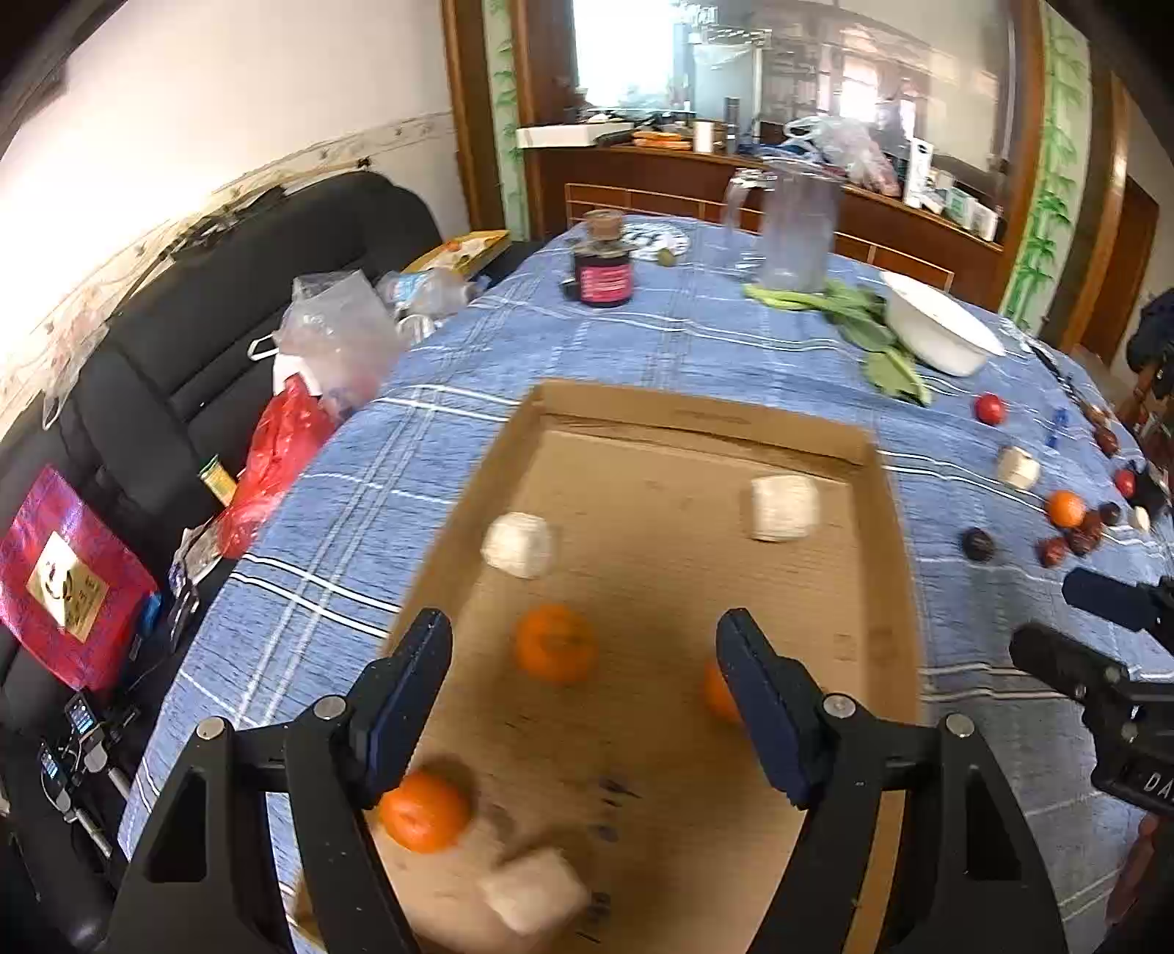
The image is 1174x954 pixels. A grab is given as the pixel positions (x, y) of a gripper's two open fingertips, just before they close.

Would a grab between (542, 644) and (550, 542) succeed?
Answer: No

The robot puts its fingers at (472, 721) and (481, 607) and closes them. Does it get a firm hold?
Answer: No

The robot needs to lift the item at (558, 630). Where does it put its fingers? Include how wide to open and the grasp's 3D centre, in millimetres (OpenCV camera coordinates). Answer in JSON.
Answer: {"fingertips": [[496, 668], [619, 639]], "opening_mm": 53, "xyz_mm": [-11, 67, 179]}

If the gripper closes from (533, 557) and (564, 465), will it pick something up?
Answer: No

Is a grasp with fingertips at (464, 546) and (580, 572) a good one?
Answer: No

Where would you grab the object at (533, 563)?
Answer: [[492, 588], [551, 527]]

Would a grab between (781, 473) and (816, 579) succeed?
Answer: Yes

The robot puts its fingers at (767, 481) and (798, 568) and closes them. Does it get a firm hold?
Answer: Yes

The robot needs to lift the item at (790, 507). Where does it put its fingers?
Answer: [[727, 524], [819, 521]]

